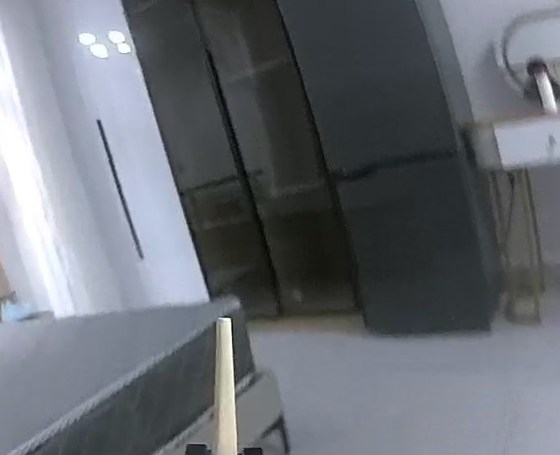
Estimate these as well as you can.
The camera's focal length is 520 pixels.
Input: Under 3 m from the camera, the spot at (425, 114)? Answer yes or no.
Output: Yes.
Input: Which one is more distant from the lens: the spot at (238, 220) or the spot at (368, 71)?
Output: The spot at (238, 220).
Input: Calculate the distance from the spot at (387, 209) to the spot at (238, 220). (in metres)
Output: Around 0.73 m.
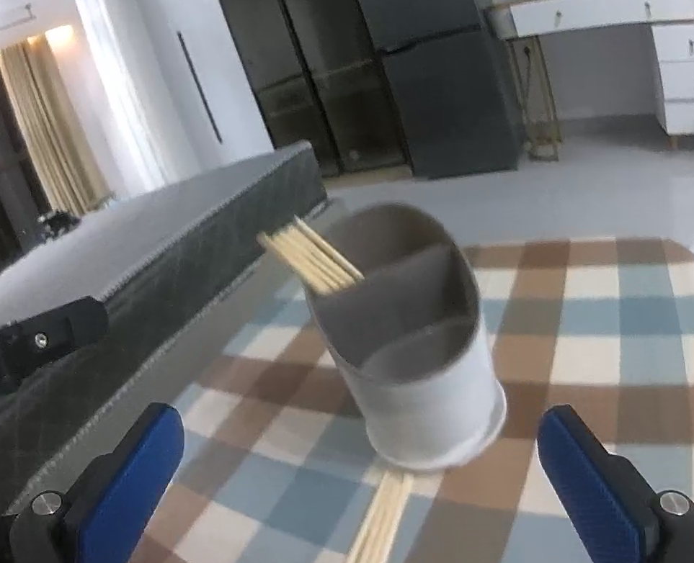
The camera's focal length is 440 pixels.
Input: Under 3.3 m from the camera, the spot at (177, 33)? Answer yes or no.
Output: Yes.
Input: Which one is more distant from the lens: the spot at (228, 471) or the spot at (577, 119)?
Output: The spot at (577, 119).
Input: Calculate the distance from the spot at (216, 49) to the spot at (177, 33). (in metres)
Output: Around 0.34 m.
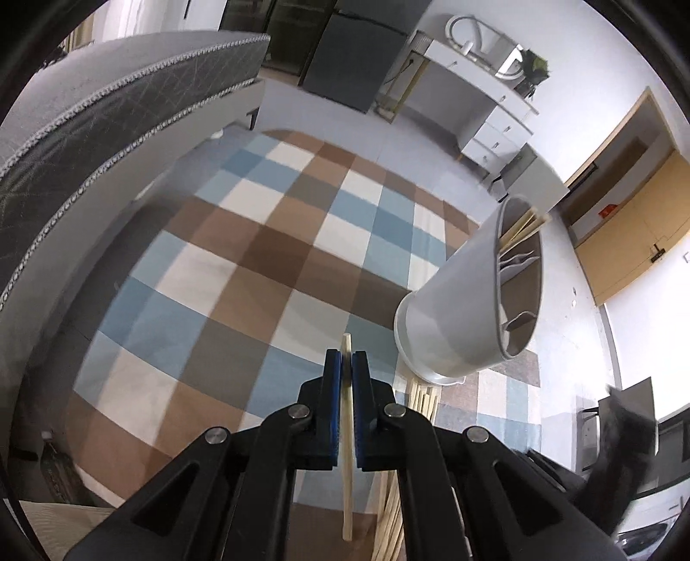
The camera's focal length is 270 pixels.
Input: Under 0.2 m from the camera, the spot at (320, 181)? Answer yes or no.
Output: No.
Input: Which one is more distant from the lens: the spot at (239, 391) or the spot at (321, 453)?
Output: The spot at (239, 391).
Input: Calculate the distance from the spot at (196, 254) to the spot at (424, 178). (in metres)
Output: Around 1.32 m.
